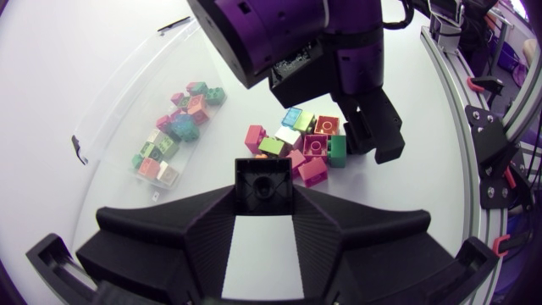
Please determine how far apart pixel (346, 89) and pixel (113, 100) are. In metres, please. Around 0.400 m.
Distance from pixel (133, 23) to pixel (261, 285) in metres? Around 0.841 m.
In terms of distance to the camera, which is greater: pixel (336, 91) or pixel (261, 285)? Pixel (261, 285).
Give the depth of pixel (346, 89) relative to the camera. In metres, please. Around 0.143 m.
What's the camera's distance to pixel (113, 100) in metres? Around 0.295 m.
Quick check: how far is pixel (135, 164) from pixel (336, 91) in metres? Around 0.262 m.
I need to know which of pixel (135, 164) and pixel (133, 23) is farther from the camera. Pixel (133, 23).
